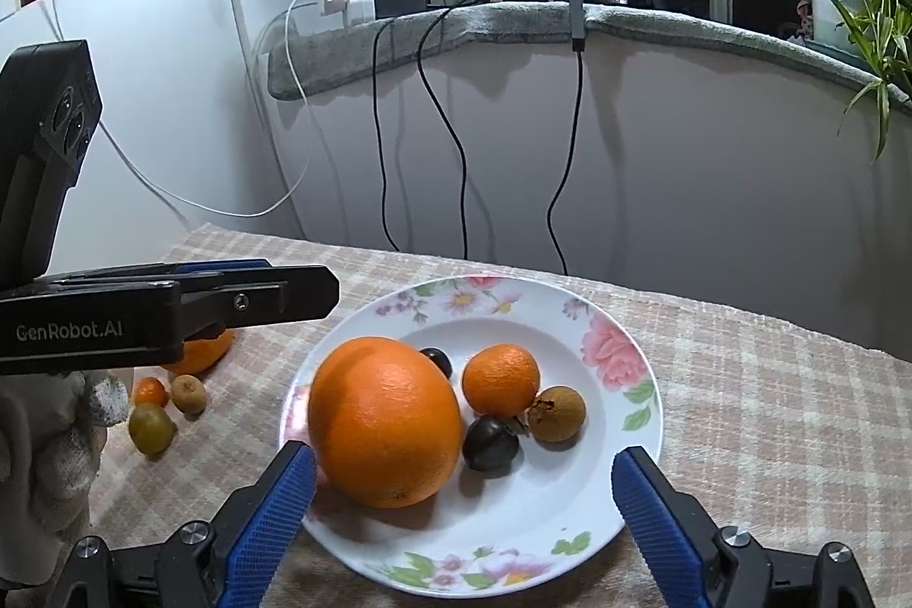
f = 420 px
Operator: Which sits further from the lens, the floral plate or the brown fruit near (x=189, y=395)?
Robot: the brown fruit
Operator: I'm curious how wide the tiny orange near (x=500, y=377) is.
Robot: 3.7 centimeters
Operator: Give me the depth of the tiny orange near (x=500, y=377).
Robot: 18.8 centimeters
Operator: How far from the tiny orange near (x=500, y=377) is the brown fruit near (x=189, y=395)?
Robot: 19.8 centimeters
